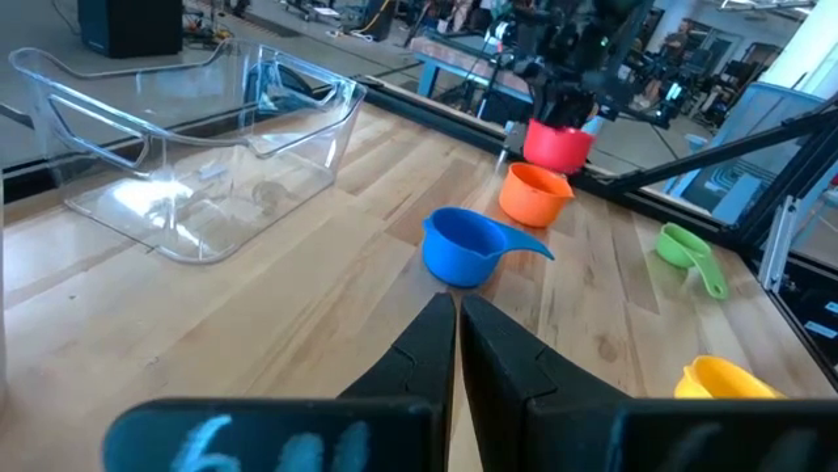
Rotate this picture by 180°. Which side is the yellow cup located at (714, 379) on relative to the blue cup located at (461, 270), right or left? left
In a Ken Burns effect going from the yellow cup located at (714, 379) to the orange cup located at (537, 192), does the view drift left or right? left
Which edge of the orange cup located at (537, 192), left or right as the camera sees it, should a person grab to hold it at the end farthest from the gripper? right
